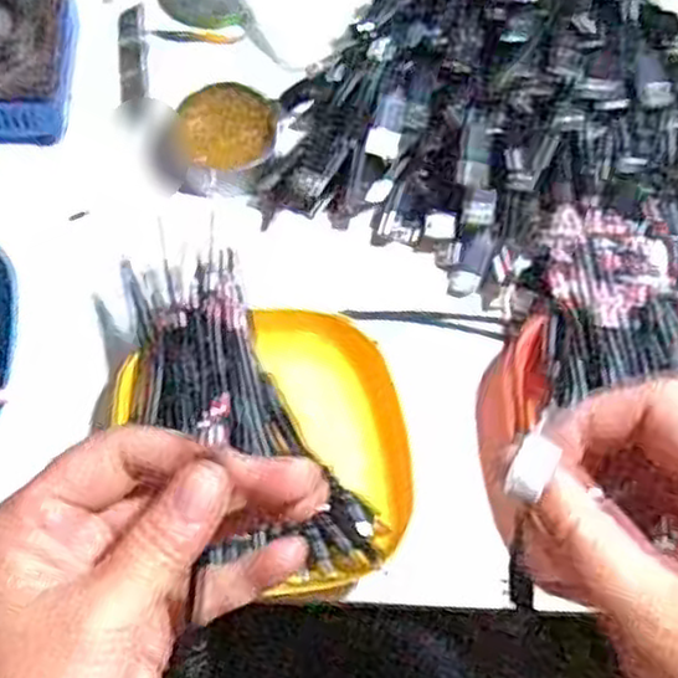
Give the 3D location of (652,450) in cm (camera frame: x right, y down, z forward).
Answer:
(8.8, 3.2, 26.8)

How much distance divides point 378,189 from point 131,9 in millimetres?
213

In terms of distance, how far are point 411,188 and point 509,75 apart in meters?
0.076

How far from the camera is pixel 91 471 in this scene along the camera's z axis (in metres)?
0.269

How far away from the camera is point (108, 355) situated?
0.466 meters

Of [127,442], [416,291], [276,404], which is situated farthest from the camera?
[416,291]

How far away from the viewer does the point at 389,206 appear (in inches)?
20.08

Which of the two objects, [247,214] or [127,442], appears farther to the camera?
[247,214]

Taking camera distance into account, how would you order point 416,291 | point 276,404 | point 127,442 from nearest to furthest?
1. point 127,442
2. point 276,404
3. point 416,291

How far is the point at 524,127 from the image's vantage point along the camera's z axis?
477 mm

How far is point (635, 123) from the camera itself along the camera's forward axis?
18.98 inches

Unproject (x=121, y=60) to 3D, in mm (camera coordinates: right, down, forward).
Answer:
(-139, -177, 557)

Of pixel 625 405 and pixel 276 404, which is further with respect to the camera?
pixel 276 404

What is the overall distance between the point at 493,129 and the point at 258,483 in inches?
10.87

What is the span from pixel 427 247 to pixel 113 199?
0.185 m

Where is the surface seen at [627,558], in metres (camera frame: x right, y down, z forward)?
(0.078, 0.060, 0.257)

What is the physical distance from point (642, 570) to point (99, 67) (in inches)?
17.31

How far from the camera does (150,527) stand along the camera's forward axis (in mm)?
259

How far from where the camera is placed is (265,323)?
46.1 centimetres

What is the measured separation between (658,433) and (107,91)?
0.404m

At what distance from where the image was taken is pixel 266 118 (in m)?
0.523

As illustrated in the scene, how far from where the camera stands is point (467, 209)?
1.585 ft
